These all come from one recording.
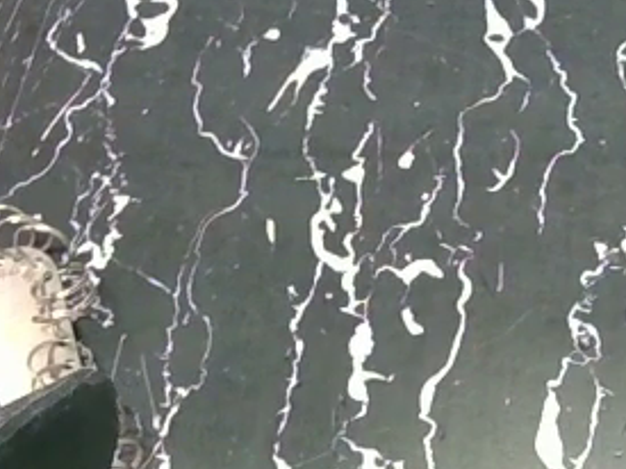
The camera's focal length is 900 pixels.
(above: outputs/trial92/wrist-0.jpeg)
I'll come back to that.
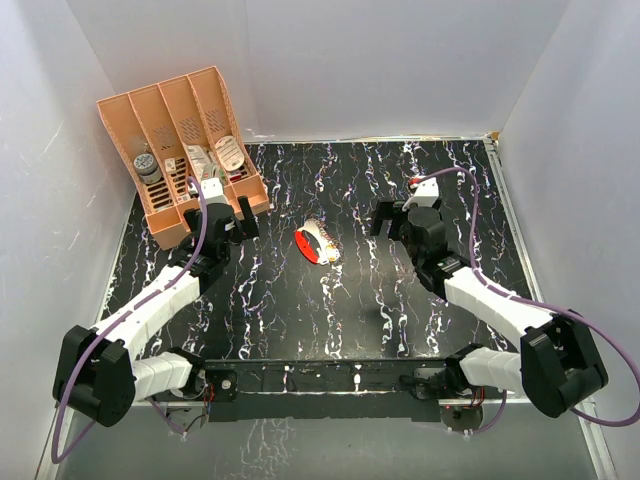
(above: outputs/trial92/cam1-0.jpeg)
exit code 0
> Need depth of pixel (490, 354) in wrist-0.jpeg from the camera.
About 30.7 cm.
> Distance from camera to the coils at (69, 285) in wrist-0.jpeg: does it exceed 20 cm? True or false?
True.
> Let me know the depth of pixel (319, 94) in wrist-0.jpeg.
About 37.5 cm.
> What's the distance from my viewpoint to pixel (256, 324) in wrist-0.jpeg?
About 33.7 cm.
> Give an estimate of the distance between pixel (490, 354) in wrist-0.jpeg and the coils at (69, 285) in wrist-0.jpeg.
About 16.8 cm.
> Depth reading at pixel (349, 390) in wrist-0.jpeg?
About 31.5 cm.
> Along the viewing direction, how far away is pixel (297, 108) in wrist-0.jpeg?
About 37.6 cm.
